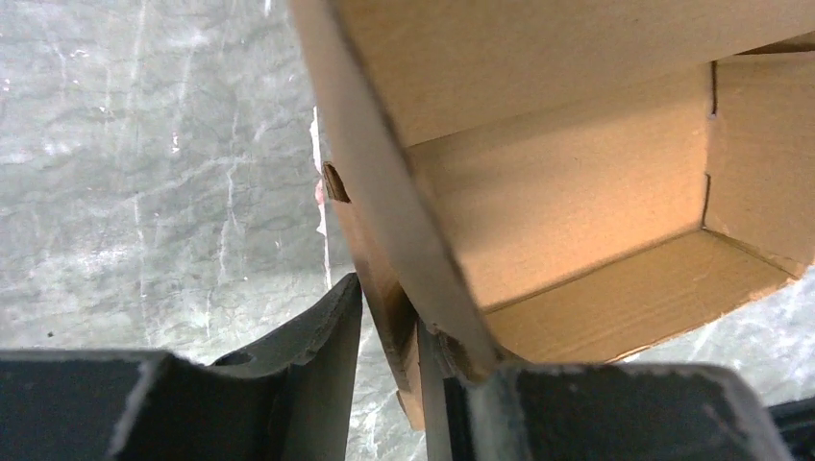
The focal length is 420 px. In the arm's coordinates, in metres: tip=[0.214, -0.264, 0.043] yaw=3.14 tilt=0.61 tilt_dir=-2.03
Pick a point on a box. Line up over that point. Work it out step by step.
Box: at (573, 153)
Spot straight below the gripper: (389, 281)
Offset right in the image ≈ 0.087 m
Offset up in the image ≈ 0.040 m
Image right, in the arm's axes = (cos(yaw), sin(yaw)) = (cos(3.14), sin(3.14)) = (-1.000, 0.002)
Image up, in the arm's axes = (-sin(yaw), cos(yaw)) = (-0.002, -1.000)
Move = offset right × image right + offset up × image up = 0.087 × (-1.000, 0.002) + 0.040 × (-0.002, -1.000) = (-0.087, -0.040) m
Goal = tip + move = (0.214, -0.264) + (-0.087, -0.040) = (0.127, -0.304) m
Distance to move = √((-0.087)² + (-0.040)²) = 0.096 m
Lined up before the move (within 0.02 m)? 0.096 ≥ 0.02, so no
